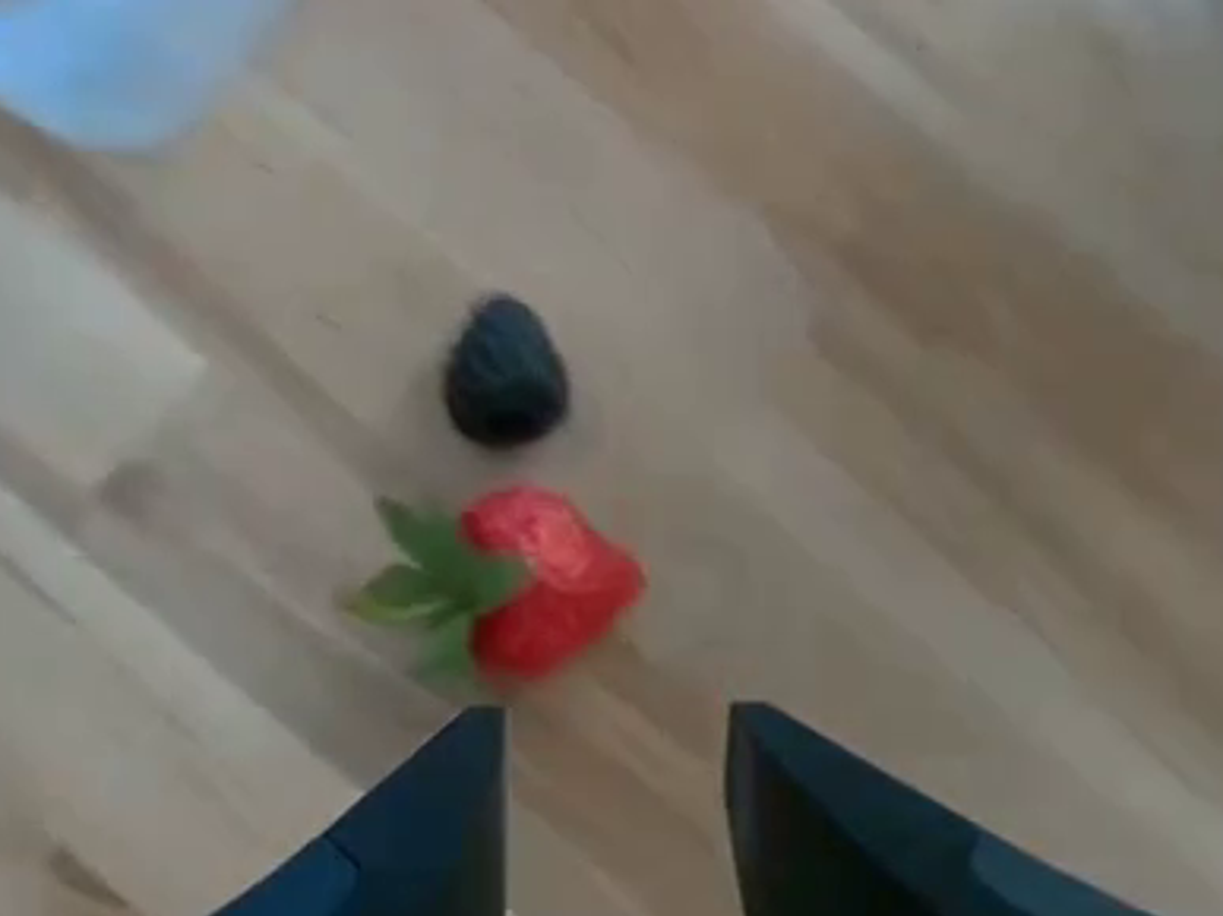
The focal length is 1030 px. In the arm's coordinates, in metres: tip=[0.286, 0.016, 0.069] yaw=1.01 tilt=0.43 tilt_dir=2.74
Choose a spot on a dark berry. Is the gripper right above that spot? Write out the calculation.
Dark berry: at (507, 377)
Going straight down, the gripper lands at: (622, 699)
Error right in the picture ~ -0.020 m
Error up in the picture ~ 0.056 m
Picture right, in the arm's axes = (cos(yaw), sin(yaw)) = (cos(1.01), sin(1.01)) = (0.532, 0.847)
Picture up, in the arm's axes = (-sin(yaw), cos(yaw)) = (-0.847, 0.532)
Move = error right * picture right + error up * picture up = -0.020 * (0.532, 0.847) + 0.056 * (-0.847, 0.532) = (-0.058, 0.013) m
New position = tip + move = (0.286, 0.016) + (-0.058, 0.013) = (0.228, 0.029) m
Distance to move = sqrt((-0.058)**2 + 0.013**2) = 0.059 m
Lined up (within 0.02 m)? 0.059 >= 0.02, so no
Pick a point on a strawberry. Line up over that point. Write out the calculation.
Strawberry: at (516, 582)
Going straight down, the gripper lands at: (622, 699)
Error right in the picture ~ -0.018 m
Error up in the picture ~ 0.021 m
Picture right, in the arm's axes = (cos(yaw), sin(yaw)) = (cos(1.01), sin(1.01)) = (0.532, 0.847)
Picture up, in the arm's axes = (-sin(yaw), cos(yaw)) = (-0.847, 0.532)
Move = error right * picture right + error up * picture up = -0.018 * (0.532, 0.847) + 0.021 * (-0.847, 0.532) = (-0.027, -0.004) m
New position = tip + move = (0.286, 0.016) + (-0.027, -0.004) = (0.259, 0.012) m
Distance to move = sqrt((-0.027)**2 + (-0.004)**2) = 0.027 m
Already lined up (within 0.02 m)? 0.027 >= 0.02, so no
